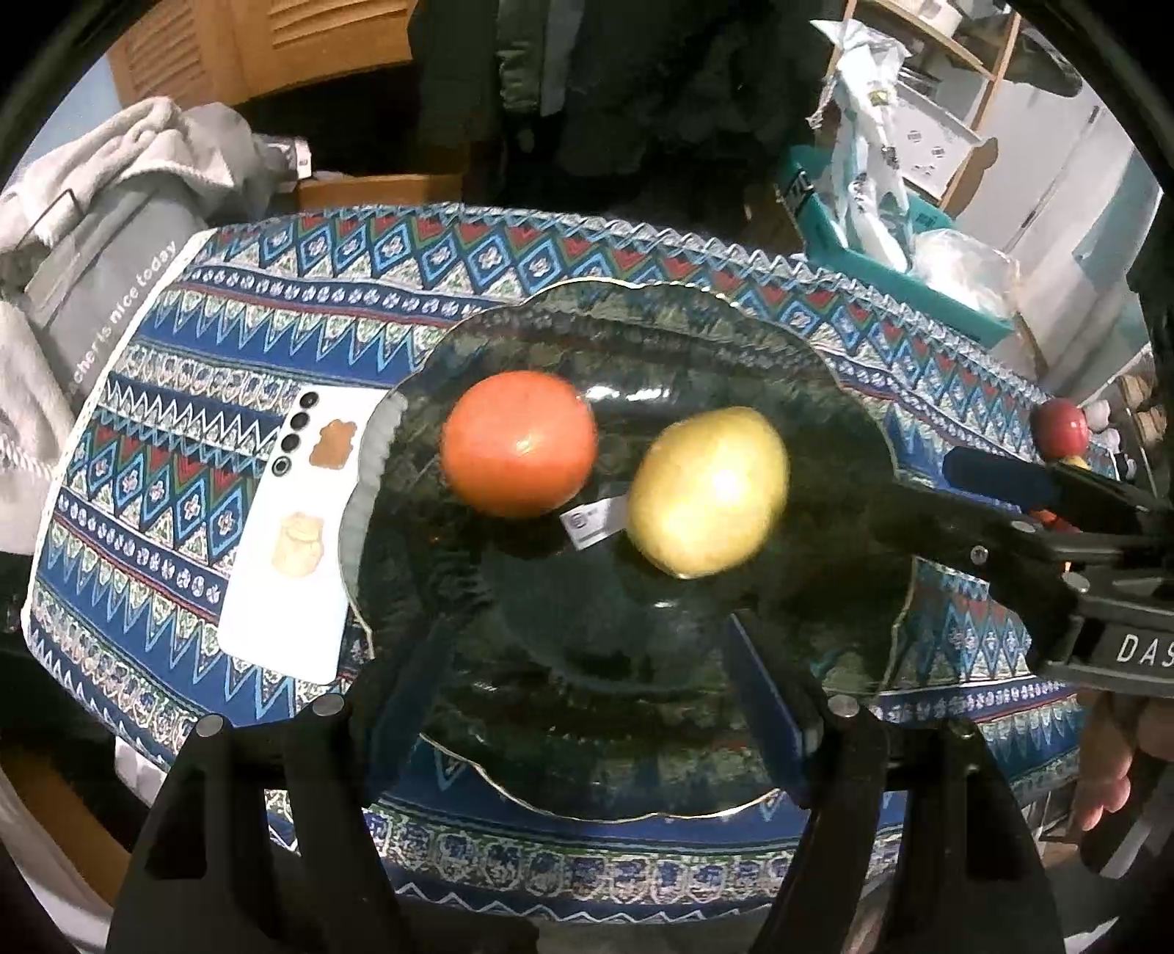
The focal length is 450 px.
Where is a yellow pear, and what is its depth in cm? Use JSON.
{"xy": [706, 494], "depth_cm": 16.0}
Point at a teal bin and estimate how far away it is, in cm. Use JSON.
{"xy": [805, 164], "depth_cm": 41.7}
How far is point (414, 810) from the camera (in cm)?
14.2
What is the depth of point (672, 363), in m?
0.226
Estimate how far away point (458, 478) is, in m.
0.172
